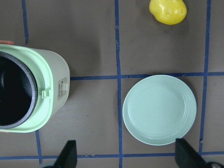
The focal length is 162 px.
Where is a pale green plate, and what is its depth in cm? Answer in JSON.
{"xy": [159, 109], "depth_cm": 45.8}
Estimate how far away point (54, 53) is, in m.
0.391
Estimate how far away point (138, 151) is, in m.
0.488
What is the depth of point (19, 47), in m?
0.277
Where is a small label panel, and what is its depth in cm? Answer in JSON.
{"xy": [62, 89], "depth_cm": 35.5}
